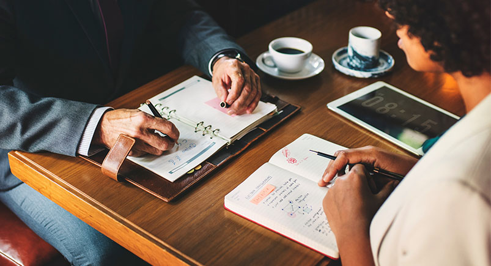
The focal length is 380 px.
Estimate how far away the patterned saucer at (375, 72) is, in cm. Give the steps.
Edge pixels: (331, 60), (394, 66)
Physical size ≈ 24.1 cm
Apparent size = √((394 - 331)² + (66 - 60)²) = 63 px
Distance from the camera = focal length × physical size / apparent size = 380 × 24.1 / 63 = 145.4 cm
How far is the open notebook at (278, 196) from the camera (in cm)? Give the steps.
Edge pixels: (224, 200), (339, 253)
Physical size ≈ 29.1 cm
Apparent size = √((339 - 224)² + (253 - 200)²) = 127 px
Distance from the camera = focal length × physical size / apparent size = 380 × 29.1 / 127 = 87.1 cm
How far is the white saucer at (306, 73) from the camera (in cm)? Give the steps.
Edge pixels: (255, 64), (325, 67)
Physical size ≈ 25.8 cm
Apparent size = √((325 - 255)² + (67 - 64)²) = 70 px
Distance from the camera = focal length × physical size / apparent size = 380 × 25.8 / 70 = 140.1 cm
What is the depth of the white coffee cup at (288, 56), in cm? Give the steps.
Edge pixels: (268, 51), (312, 51)
Physical size ≈ 16.2 cm
Apparent size = 312 - 268 = 44 px
Distance from the camera = focal length × physical size / apparent size = 380 × 16.2 / 44 = 139.9 cm
